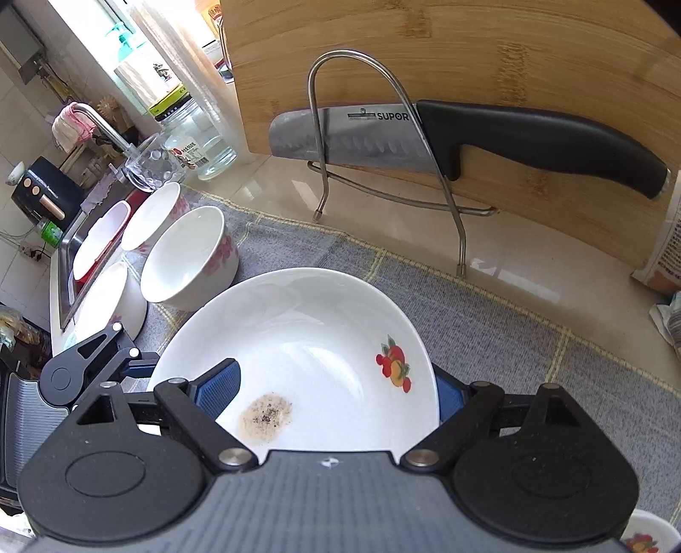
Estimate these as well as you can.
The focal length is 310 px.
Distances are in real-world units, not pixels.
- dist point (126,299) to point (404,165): 11 inches
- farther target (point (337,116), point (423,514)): Point (337,116)
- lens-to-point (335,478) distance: 2 inches
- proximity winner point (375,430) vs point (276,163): Point (375,430)
